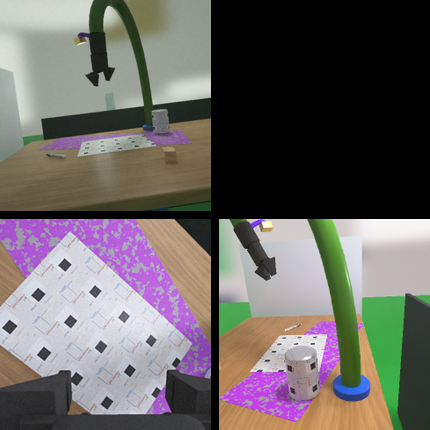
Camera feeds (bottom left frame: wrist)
1. does pixel (143, 329) sit further than 30 centimetres away from the lens
Return a boolean.
True
2. From where the camera is, is pixel (156, 282) the more distant one compared to pixel (26, 277)? Return a boolean.
True
3. Tell me the distance from the viewpoint to pixel (50, 226). (Unit: centimetres) Round it. Spell it out.
Forty-one centimetres
4. Report the point-to-point distance between pixel (156, 282) and pixel (148, 419). (Unit: centimetres) Round it. Spell it out.
Thirty-nine centimetres
5. how far away is pixel (102, 300) from the camera in this shot
(Unit: centimetres) Round it. Spell it out.
Forty-three centimetres
